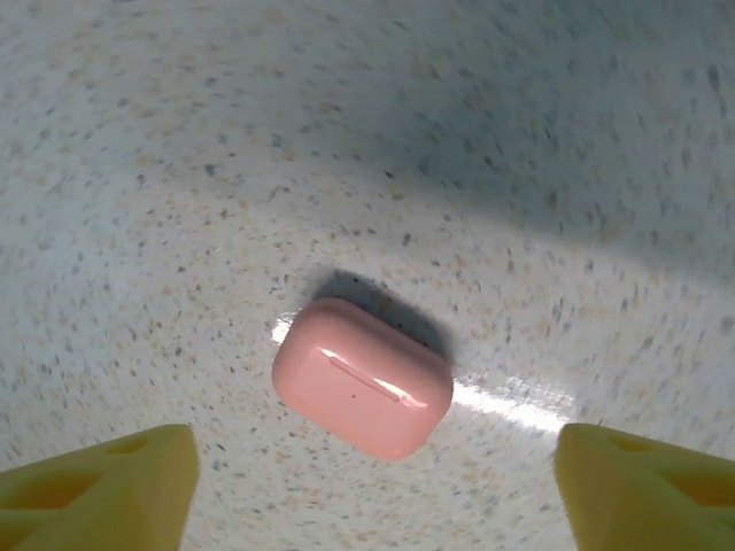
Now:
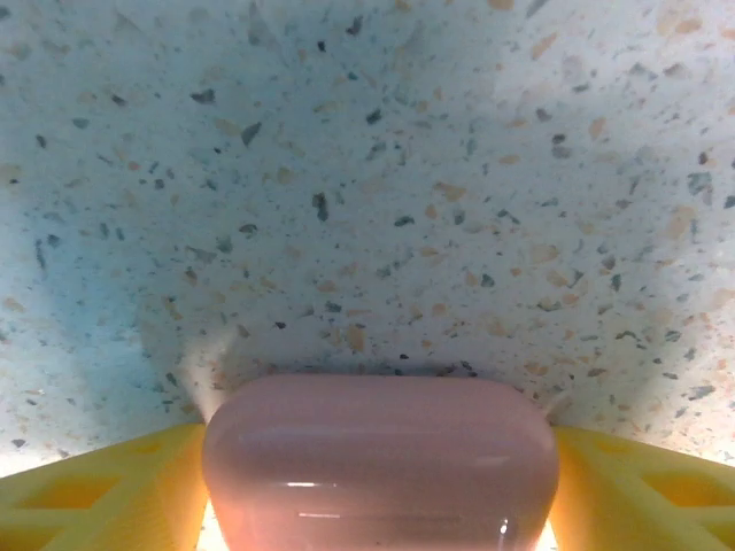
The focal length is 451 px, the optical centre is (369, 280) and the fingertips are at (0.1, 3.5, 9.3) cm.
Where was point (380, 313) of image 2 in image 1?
[402, 298]
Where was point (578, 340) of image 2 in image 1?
[480, 358]
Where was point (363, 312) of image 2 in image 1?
[395, 294]
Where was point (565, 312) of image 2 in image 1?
[480, 341]
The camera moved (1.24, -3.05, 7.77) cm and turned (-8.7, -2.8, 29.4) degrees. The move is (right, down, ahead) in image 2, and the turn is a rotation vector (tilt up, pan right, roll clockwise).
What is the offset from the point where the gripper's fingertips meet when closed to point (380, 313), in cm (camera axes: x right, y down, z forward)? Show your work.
Match in image 1: (402, 298)
Lens distortion: small
With the camera's turn undone = (402, 298) rotated by (8.7, 2.8, -29.4) degrees = (411, 208)
Shift in y = 208 - 313 = -105 px
Pixels from centre = 208 - 280 = -72 px
Depth = (focal length × move down - pixels from centre × move ahead) / shift = (451 × (-3.05) - (-72) × 7.77) / (-105) = (-1375.55 - (-559.44)) / (-105) = -816.11 / (-105) = 7.8 cm
Right of the camera = (x - centre x) × depth / focal length = (380 - 369) × 7.8 / 451 = 0.2 cm
Down from the camera = (y - centre y) × depth / focal length = (313 - 280) × 7.8 / 451 = 0.6 cm
From the fingertips = (right, down, depth) - fingertips = (0.2, 0.6, 7.8) - (0.1, 3.5, 9.3) = (0.1, -2.9, -1.5) cm
Between the fingers? no
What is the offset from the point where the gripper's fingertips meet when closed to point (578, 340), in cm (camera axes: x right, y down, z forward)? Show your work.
Match in image 1: (480, 358)
Lens distortion: small
With the camera's turn undone = (480, 358) rotated by (8.7, 2.8, -29.4) degrees = (509, 222)
Shift in y = 222 - 340 = -118 px
Pixels from centre = 222 - 280 = -58 px
Depth = (focal length × move down - pixels from centre × move ahead) / shift = (451 × (-3.05) - (-58) × 7.77) / (-118) = (-1375.55 - (-450.66)) / (-118) = -924.89 / (-118) = 7.8 cm
Right of the camera = (x - centre x) × depth / focal length = (578 - 369) × 7.8 / 451 = 3.6 cm
Down from the camera = (y - centre y) × depth / focal length = (340 - 280) × 7.8 / 451 = 1.0 cm
From the fingertips = (right, down, depth) - fingertips = (3.6, 1.0, 7.8) - (0.1, 3.5, 9.3) = (3.5, -2.5, -1.5) cm
Between the fingers? no
